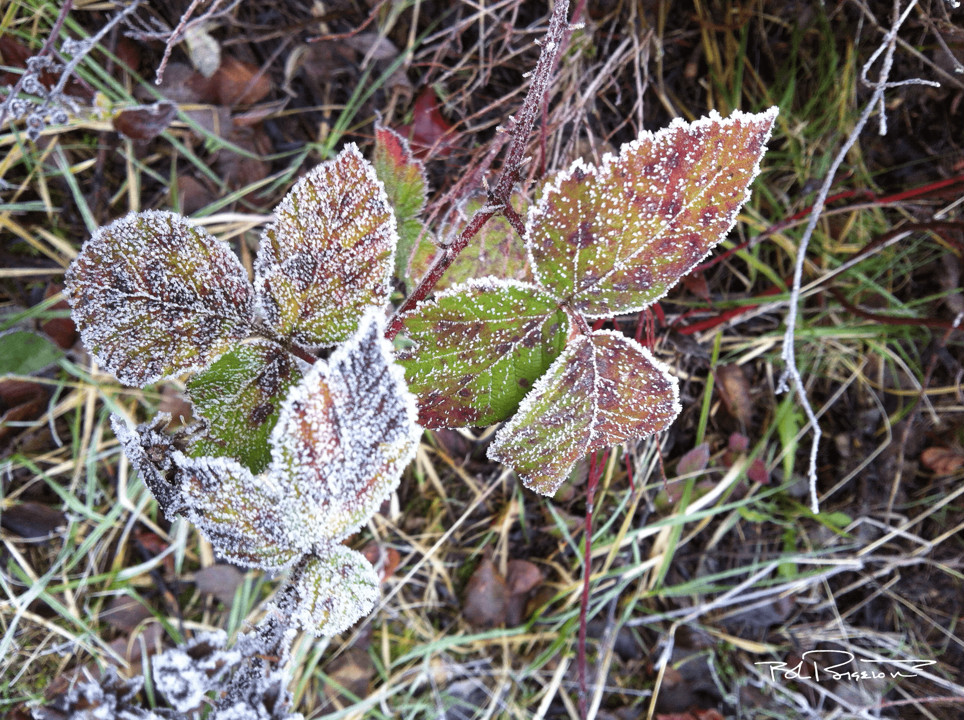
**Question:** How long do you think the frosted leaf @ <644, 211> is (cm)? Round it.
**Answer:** 6 cm

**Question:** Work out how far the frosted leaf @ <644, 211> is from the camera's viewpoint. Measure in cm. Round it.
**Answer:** 15 cm

